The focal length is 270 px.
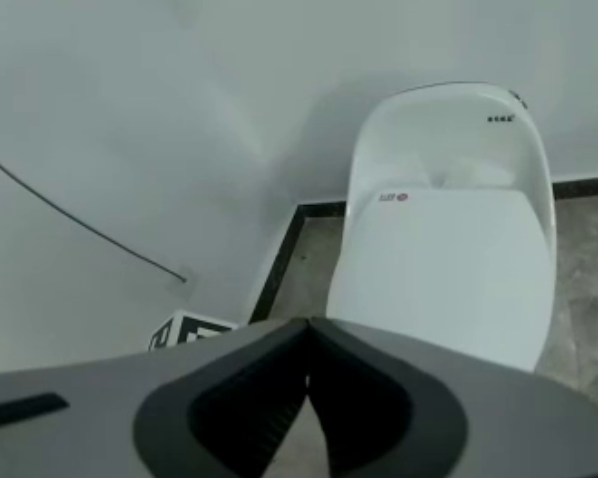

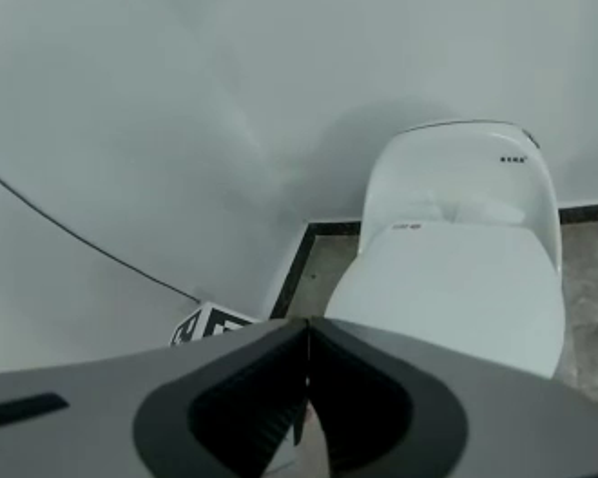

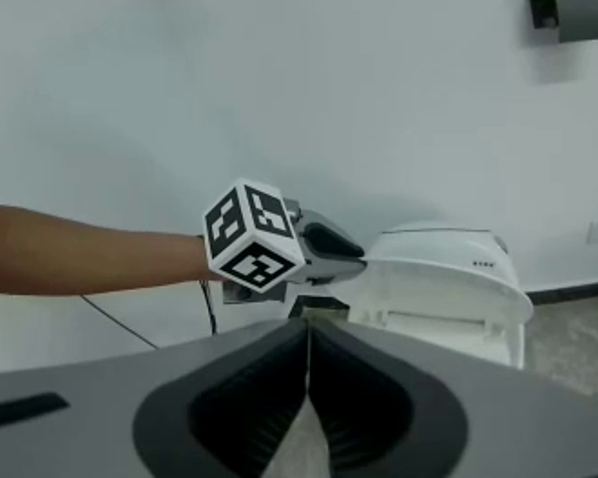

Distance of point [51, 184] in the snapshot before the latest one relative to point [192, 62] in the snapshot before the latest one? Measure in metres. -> 0.55 meters.
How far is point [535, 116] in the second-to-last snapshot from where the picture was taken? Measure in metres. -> 0.56 meters.
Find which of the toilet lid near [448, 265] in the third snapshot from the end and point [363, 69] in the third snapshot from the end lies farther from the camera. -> Point [363, 69] in the third snapshot from the end.
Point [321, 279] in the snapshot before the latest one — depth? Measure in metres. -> 1.17 meters.
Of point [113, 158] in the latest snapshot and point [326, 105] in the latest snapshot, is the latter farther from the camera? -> Yes.
